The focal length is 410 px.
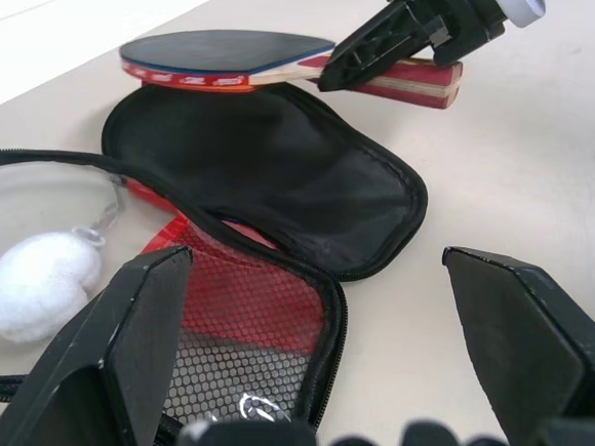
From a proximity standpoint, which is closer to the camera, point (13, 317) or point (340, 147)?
point (13, 317)

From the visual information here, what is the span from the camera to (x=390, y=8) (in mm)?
222

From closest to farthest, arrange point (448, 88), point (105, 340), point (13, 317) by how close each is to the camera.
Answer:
point (105, 340) → point (13, 317) → point (448, 88)

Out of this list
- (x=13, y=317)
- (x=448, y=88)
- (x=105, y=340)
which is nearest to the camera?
(x=105, y=340)

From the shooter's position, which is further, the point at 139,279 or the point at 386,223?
the point at 386,223

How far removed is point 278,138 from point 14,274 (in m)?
0.204

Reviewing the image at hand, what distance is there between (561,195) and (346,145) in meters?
0.164

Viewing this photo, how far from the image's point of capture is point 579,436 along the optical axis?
5.0 cm

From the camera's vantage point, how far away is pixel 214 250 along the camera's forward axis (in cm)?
22.0

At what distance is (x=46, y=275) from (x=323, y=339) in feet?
0.429

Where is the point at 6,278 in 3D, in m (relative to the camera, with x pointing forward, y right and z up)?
(0.172, -0.128, -0.024)

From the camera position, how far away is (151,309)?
0.239 feet

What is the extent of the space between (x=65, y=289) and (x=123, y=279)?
0.137 meters

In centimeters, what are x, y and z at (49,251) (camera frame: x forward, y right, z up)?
(18.6, -11.7, -1.4)

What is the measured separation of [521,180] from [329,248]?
0.172 meters

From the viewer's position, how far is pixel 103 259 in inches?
9.38

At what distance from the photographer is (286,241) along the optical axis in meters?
0.235

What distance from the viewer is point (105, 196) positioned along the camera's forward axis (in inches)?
10.83

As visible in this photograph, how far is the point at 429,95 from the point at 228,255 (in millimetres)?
153

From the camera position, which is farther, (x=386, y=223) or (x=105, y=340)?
(x=386, y=223)

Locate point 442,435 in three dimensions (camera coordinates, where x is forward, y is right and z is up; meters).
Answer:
(0.055, 0.020, -0.029)

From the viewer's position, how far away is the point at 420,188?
28.7 centimetres

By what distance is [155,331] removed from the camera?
0.074m
